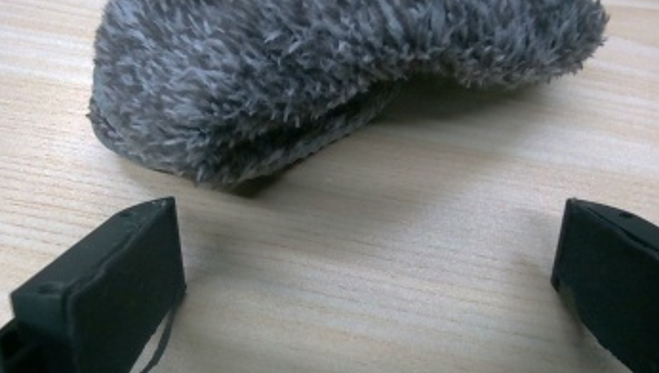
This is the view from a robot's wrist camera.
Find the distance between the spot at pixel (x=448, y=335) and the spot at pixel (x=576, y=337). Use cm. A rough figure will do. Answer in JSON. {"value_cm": 3}
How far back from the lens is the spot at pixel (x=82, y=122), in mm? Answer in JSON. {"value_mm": 122}
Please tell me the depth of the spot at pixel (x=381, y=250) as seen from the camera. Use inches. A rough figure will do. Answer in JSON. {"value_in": 4}
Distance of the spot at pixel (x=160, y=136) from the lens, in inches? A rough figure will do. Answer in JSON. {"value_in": 3}
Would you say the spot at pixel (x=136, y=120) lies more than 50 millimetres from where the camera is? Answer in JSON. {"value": true}
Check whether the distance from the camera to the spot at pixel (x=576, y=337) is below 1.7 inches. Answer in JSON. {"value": false}
